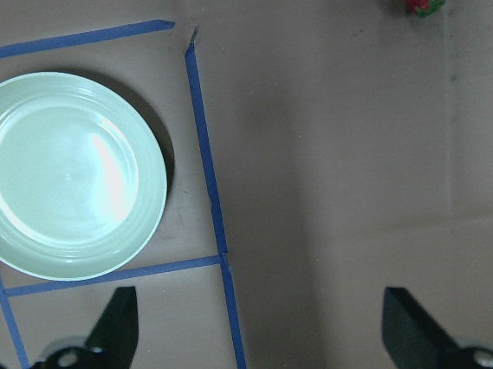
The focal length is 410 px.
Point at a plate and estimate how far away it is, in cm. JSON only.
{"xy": [58, 170], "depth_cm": 39.3}
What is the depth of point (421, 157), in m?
0.405
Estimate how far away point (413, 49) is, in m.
0.378
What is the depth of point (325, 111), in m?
0.391
